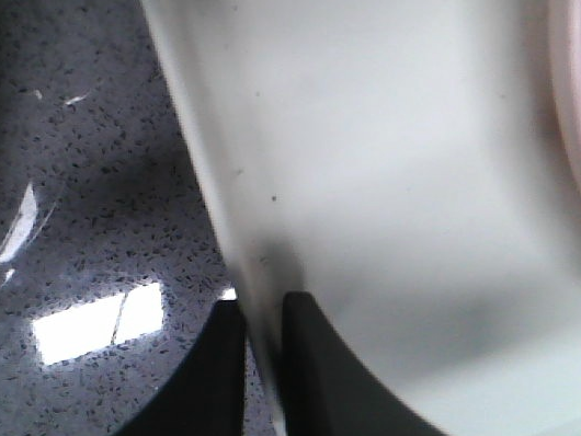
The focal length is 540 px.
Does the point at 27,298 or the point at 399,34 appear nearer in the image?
the point at 399,34

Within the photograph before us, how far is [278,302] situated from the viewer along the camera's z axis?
0.121 meters

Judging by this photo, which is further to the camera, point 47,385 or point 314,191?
point 47,385

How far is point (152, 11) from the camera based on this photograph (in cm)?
12.6

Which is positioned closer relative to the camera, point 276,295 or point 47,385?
point 276,295

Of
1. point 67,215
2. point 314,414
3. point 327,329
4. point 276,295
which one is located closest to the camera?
point 314,414

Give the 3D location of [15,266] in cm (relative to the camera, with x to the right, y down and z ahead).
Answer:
(-10.7, 1.9, 20.8)

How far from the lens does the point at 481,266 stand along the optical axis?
0.421 ft

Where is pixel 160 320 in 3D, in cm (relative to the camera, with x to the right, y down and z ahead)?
(-5.3, 4.2, 21.9)

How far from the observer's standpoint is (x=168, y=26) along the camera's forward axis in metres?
0.127

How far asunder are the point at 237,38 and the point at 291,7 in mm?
13

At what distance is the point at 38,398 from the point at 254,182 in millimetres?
158

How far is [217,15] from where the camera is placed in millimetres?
113

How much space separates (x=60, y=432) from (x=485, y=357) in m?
0.171

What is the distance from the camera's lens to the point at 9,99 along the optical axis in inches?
7.86

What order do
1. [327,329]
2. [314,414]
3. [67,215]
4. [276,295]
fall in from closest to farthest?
[314,414] < [327,329] < [276,295] < [67,215]

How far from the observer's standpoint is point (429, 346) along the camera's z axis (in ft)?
0.431

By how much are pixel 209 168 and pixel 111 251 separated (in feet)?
0.324

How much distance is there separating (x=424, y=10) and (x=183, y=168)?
4.85 inches

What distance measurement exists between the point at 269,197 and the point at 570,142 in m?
0.066

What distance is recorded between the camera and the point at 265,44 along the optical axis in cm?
11.3

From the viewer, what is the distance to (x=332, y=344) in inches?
3.73

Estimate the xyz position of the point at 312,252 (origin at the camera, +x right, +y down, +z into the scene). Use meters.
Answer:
(0.005, 0.008, 0.121)
